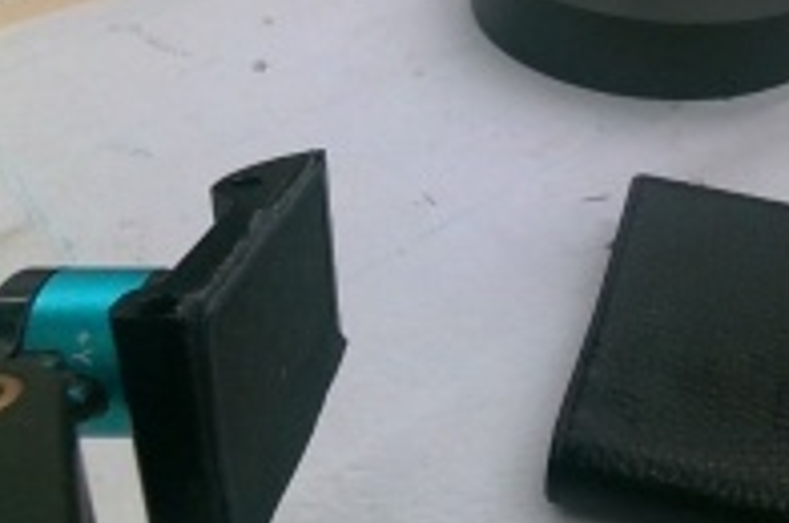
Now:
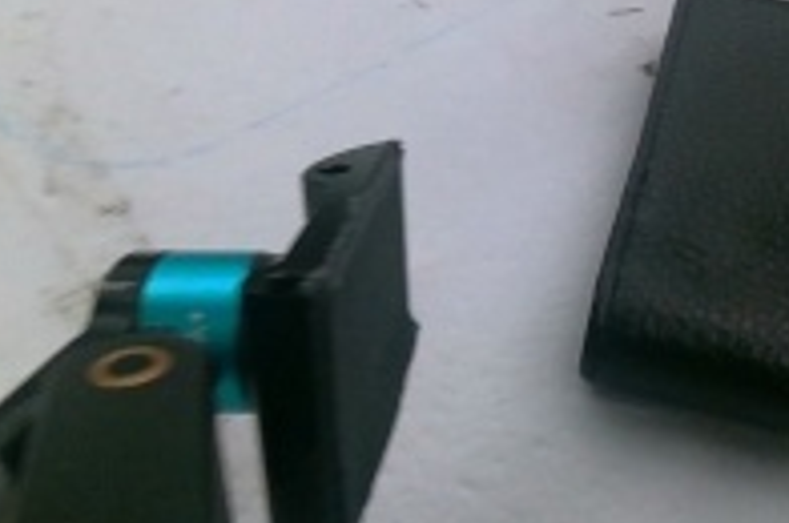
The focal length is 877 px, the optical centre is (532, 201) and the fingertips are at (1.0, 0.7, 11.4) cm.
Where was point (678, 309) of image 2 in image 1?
[616, 445]
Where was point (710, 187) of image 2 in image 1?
[647, 346]
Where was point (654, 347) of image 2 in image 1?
[601, 476]
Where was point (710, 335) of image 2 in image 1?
[640, 465]
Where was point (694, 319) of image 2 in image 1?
[628, 453]
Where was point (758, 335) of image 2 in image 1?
[679, 464]
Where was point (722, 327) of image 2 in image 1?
[649, 458]
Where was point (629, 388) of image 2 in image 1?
[587, 510]
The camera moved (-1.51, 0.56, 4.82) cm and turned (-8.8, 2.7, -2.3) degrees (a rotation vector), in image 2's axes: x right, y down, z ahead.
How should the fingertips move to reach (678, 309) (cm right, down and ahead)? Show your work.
Same point in image 1: (616, 445)
Lens distortion: small
Without the rotation = (616, 445) rotated by (8.8, -2.7, 2.3) degrees = (566, 306)
Disparity in x = 566 - 678 = -112 px
Pixels from centre = 566 - 532 = 34 px
Depth = (focal length * move right - pixels from centre * move ahead) / disparity = (877 * (-1.51) - 34 * 4.82) / (-112) = (-1324.27 - 163.88) / (-112) = -1488.15 / (-112) = 13.3 cm
Right of the camera = (x - centre x) * depth / focal length = (678 - 532) * 13.3 / 877 = 2.2 cm
Down from the camera = (y - centre y) * depth / focal length = (309 - 201) * 13.3 / 877 = 1.6 cm
Offset = (right, down, depth) - fingertips = (2.2, 1.6, 13.3) - (1.0, 0.7, 11.4) = (1.2, 0.9, 1.9) cm
Between the fingers? maybe
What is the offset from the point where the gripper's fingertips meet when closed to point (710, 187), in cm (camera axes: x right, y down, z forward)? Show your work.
Same point in image 1: (647, 346)
Lens distortion: small
Without the rotation = (647, 346) rotated by (8.8, -2.7, 2.3) degrees = (601, 213)
Disparity in x = 601 - 710 = -109 px
Pixels from centre = 601 - 532 = 69 px
Depth = (focal length * move right - pixels from centre * move ahead) / disparity = (877 * (-1.51) - 69 * 4.82) / (-109) = (-1324.27 - 332.58) / (-109) = -1656.85 / (-109) = 15.2 cm
Right of the camera = (x - centre x) * depth / focal length = (710 - 532) * 15.2 / 877 = 3.1 cm
Down from the camera = (y - centre y) * depth / focal length = (187 - 201) * 15.2 / 877 = -0.2 cm
Offset = (right, down, depth) - fingertips = (3.1, -0.2, 15.2) - (1.0, 0.7, 11.4) = (2.1, -0.9, 3.8) cm
Between the fingers? no
